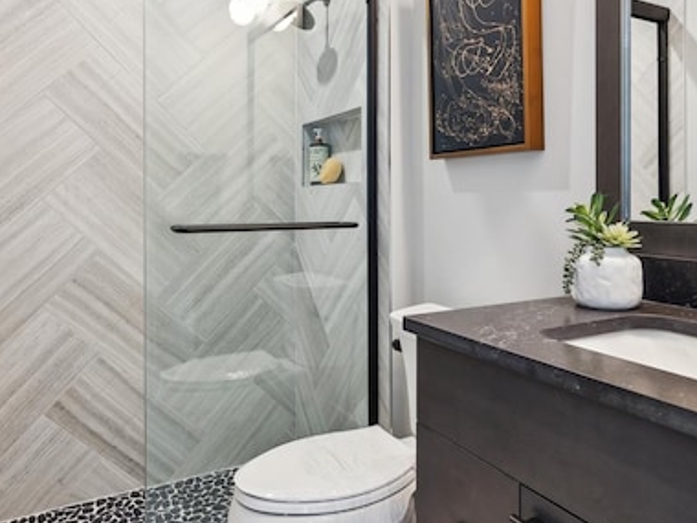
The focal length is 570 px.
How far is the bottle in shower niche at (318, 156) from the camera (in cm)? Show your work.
Edges: (318, 128), (318, 184)
Physical size ~ 20.2 cm
Apparent size = 184 - 128 = 56 px
Depth = focal length * physical size / apparent size = 570 * 20.2 / 56 = 205.6 cm
